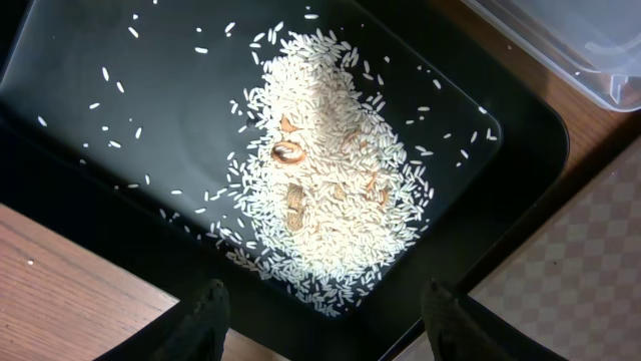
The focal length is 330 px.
- Work out how far left or right the black tray at <54, 84> is from the claw.
- left 14.6 centimetres
- In the end effector's frame, where vertically is the black tray at <54, 84> compared with the gripper's line of pointing?
- up 4.2 centimetres
- Going 20 centimetres along the direction the fingers point: short of the black tray at <54, 84> still?
- no
